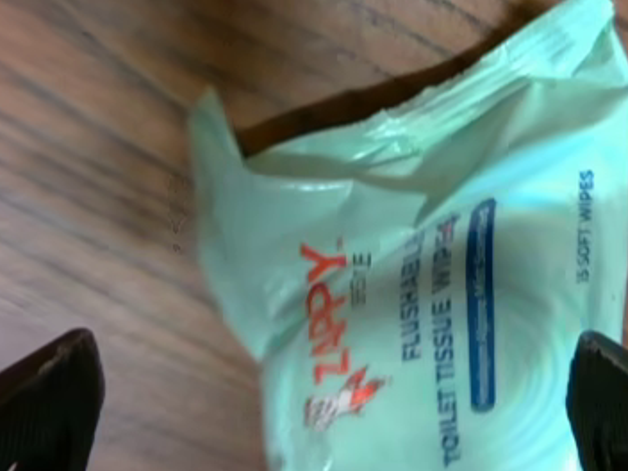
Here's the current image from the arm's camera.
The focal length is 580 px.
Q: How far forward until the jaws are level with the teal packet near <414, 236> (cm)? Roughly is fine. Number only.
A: 3
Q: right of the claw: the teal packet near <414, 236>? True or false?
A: True
